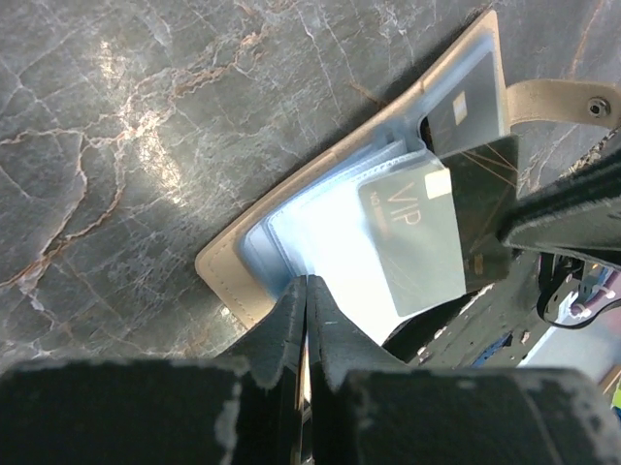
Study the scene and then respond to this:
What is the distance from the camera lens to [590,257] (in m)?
0.163

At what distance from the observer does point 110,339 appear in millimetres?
119

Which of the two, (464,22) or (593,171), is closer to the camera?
(593,171)

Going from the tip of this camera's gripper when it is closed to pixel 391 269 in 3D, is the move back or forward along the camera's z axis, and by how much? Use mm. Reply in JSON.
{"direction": "forward", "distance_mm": 20}

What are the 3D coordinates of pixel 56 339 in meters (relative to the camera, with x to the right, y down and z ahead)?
(-0.067, 0.028, 0.110)

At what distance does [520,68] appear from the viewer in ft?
0.674

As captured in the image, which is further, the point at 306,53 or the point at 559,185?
the point at 559,185

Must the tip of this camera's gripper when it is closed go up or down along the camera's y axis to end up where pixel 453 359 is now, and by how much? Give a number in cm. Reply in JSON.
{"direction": "down", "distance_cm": 6.1}

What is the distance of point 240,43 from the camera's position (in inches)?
4.53

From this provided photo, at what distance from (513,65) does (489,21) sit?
35mm

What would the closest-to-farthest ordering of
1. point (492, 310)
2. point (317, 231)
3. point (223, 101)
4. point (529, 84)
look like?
point (223, 101)
point (317, 231)
point (529, 84)
point (492, 310)

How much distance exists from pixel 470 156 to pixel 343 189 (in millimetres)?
44

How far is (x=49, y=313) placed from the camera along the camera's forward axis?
0.106 m

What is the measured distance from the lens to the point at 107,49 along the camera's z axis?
3.79 inches

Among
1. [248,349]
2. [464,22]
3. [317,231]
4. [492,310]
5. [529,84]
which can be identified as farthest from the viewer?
[492,310]

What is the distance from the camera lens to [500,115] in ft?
0.668

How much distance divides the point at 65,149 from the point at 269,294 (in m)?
0.077

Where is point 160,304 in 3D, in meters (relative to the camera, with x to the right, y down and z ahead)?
(-0.045, 0.022, 0.125)

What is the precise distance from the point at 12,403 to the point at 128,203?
0.279 feet

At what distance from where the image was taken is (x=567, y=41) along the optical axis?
0.226m

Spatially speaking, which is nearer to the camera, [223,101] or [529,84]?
[223,101]

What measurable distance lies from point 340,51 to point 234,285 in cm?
8.3

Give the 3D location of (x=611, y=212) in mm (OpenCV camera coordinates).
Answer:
(106, -7, 146)

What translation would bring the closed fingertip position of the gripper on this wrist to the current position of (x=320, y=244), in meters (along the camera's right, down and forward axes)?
(0.005, -0.015, -0.002)

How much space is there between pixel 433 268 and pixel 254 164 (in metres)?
0.086

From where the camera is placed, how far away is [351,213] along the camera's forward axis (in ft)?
0.489

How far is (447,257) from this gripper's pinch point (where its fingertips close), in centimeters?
6.0
